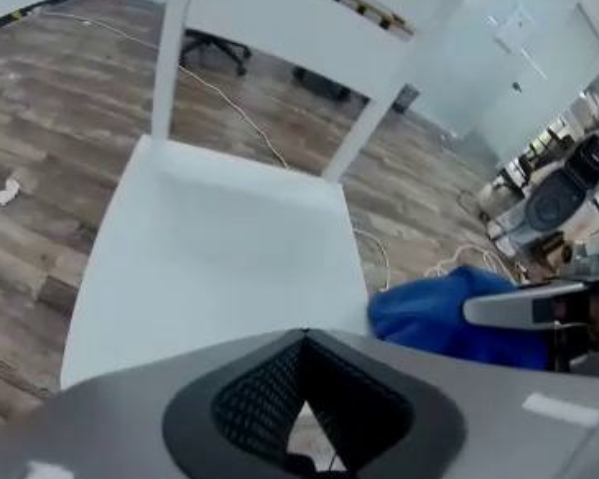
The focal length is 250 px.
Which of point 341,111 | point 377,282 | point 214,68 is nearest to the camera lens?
point 377,282

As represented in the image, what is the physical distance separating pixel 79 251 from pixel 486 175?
3670mm

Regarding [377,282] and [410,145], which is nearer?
[377,282]

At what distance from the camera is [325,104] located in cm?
167.9

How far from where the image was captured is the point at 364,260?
1.053m

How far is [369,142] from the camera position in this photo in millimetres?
1632

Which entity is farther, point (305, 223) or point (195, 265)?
point (305, 223)

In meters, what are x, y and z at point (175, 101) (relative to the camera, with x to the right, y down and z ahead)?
(-0.631, -0.679, 1.050)

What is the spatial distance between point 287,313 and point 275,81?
1.766 metres

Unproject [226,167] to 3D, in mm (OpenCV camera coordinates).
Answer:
(-125, -121, 397)

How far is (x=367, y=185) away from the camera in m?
1.346

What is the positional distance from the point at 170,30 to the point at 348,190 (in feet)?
3.596

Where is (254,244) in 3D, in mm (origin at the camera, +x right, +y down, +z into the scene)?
(-65, 8, 354)

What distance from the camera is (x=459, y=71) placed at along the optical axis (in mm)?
2059

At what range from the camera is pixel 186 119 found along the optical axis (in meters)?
1.021

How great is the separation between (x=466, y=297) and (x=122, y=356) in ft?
1.127

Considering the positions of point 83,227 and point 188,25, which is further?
point 83,227

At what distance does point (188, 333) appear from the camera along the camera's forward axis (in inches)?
10.37

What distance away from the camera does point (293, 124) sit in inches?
53.39

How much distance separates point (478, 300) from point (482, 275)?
0.110 feet

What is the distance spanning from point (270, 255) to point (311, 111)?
1.488 m

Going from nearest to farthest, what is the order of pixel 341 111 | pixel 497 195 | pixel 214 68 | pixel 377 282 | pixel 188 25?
pixel 188 25 < pixel 377 282 < pixel 214 68 < pixel 341 111 < pixel 497 195

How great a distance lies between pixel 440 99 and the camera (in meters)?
2.355
